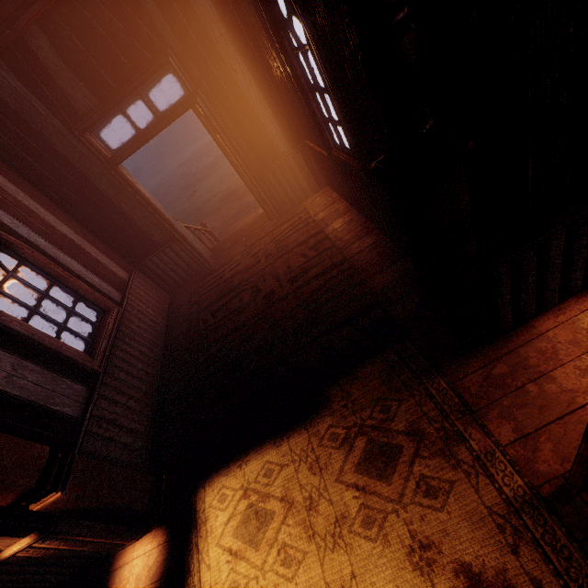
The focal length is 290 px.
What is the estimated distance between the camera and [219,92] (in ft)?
13.9

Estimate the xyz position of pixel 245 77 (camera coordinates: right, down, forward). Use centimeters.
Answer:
(-69, -310, 421)

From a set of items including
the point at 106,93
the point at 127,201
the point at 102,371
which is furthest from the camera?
the point at 127,201

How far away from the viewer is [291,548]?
6.89 ft

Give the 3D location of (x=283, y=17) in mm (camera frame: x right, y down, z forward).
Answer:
(-99, -2584, 2752)

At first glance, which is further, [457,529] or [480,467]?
[480,467]

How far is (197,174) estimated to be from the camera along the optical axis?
16250mm

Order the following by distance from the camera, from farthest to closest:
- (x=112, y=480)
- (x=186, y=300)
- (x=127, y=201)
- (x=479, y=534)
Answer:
1. (x=186, y=300)
2. (x=127, y=201)
3. (x=112, y=480)
4. (x=479, y=534)

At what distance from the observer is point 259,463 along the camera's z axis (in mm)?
2631

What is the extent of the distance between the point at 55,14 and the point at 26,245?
2.71 metres

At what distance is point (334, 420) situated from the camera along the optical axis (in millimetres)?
2537

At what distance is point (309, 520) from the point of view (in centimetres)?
216

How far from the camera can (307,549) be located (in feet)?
6.72

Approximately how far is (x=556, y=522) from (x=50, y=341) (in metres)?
4.34

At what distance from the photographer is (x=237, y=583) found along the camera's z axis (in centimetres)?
213

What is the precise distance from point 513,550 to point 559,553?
20 centimetres

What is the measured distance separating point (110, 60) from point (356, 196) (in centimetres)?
359

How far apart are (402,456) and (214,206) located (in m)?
10.8

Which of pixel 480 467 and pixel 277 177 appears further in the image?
pixel 277 177

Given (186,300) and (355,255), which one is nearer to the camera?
(355,255)

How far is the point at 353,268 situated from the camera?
12.0 ft

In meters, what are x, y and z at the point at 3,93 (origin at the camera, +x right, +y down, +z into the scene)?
(-3.64, -2.51, 3.68)

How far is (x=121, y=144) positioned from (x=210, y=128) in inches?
1560
